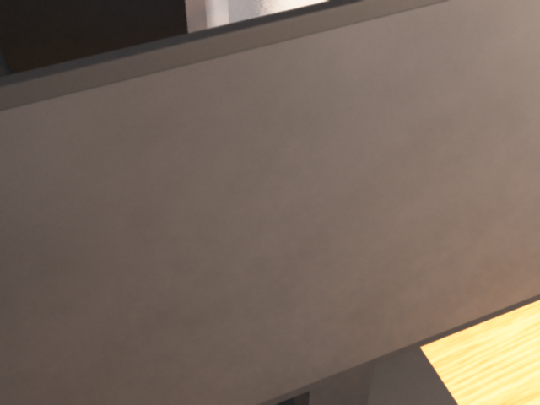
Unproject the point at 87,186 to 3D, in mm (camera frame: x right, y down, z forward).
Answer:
(-77, -7, 308)

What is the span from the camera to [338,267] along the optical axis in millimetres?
428

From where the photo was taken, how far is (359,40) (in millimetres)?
314

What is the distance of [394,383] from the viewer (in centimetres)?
64.7

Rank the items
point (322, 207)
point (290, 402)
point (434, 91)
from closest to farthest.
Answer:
point (434, 91)
point (322, 207)
point (290, 402)

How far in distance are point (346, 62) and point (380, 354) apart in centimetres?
27.4

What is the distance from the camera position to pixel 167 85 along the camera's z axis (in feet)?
0.949

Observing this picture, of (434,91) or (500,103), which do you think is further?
(500,103)

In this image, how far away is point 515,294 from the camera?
550 millimetres

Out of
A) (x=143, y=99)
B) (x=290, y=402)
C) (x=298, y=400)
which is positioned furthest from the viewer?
(x=290, y=402)

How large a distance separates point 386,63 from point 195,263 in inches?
5.38

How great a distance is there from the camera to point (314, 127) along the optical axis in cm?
33.9

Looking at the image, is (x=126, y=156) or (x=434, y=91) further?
(x=434, y=91)

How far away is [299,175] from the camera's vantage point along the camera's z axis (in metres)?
0.358

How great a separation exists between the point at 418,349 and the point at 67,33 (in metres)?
0.543

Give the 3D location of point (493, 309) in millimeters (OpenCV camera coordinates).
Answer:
(168, 81, 553)

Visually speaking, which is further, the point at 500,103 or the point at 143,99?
the point at 500,103

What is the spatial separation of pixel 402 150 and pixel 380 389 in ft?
1.078

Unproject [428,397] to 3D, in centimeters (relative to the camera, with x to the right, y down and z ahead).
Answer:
(13.8, 17.0, 63.8)

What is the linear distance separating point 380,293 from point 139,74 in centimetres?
24.7

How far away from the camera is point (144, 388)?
1.419ft

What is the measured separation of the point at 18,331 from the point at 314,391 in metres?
0.261

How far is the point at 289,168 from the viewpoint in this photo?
1.154 ft
